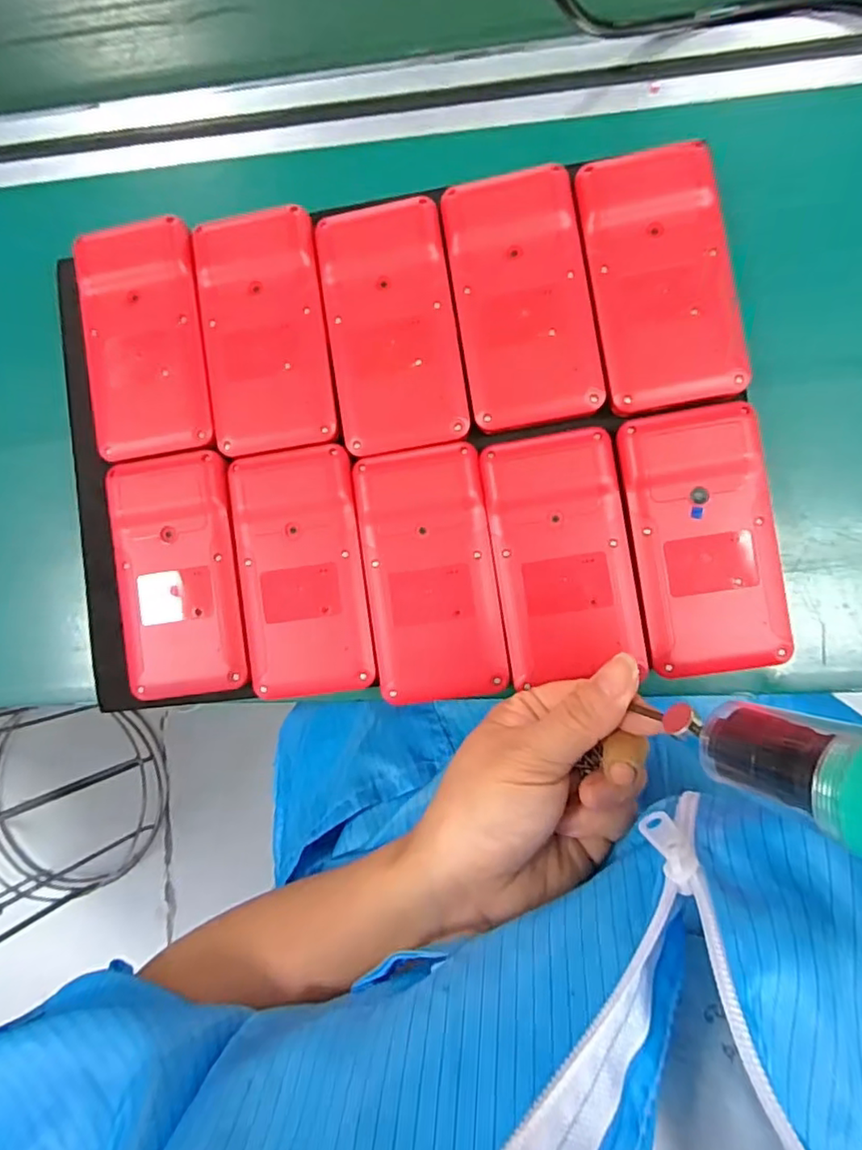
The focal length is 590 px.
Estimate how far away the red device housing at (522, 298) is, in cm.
27.9
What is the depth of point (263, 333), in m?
0.29
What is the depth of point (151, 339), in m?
0.29
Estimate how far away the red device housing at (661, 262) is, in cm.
27.2
